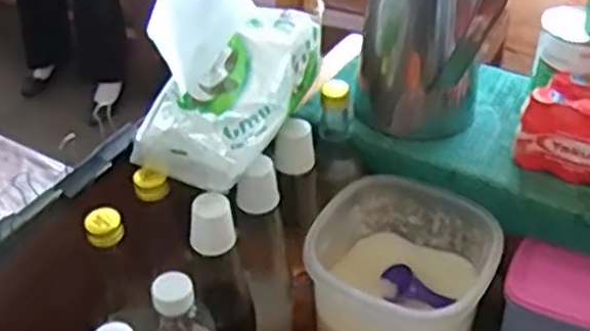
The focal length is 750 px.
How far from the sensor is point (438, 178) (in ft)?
2.419

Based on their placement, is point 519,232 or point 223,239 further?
point 519,232

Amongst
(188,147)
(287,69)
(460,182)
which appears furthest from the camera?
(460,182)

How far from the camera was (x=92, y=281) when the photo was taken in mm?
659

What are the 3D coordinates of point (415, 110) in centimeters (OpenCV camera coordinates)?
(12.3, -5.6, 76.9)

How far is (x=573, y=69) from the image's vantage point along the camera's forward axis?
732 millimetres

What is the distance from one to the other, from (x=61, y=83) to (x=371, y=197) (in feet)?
7.011

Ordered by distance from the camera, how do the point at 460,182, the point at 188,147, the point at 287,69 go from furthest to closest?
the point at 460,182
the point at 287,69
the point at 188,147

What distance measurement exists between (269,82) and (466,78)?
8.36 inches

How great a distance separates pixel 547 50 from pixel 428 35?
119 millimetres

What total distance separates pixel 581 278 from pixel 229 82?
0.376 m

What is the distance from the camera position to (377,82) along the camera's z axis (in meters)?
0.763

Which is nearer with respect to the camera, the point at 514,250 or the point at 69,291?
the point at 69,291

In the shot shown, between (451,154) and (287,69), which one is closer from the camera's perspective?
(287,69)

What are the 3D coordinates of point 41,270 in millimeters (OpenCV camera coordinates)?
(-205, 85, 607)

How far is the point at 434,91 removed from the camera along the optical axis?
2.386 feet

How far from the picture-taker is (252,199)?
2.167 feet

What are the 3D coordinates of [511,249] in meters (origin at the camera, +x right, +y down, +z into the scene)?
(0.209, 0.081, 0.736)

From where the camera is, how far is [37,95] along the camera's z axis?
2661mm

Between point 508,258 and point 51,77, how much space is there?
7.357 feet

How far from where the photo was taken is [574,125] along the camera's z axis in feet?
2.239

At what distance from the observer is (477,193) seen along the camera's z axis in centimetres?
72.3

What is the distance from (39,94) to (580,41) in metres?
2.289
